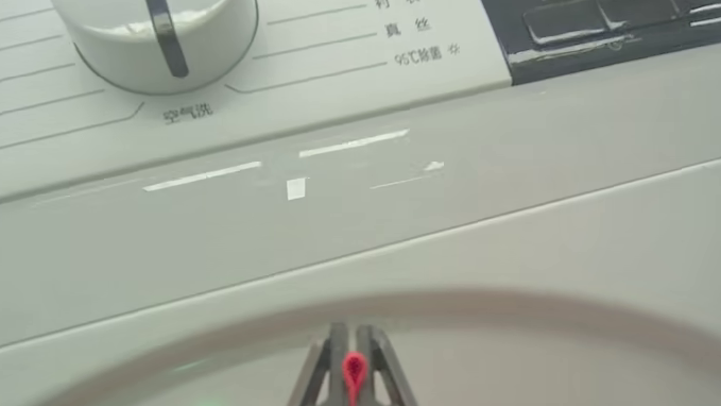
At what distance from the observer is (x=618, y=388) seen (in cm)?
15.5

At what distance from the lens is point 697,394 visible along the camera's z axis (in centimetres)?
16.0

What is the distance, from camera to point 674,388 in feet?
0.525

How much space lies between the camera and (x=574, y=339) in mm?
155
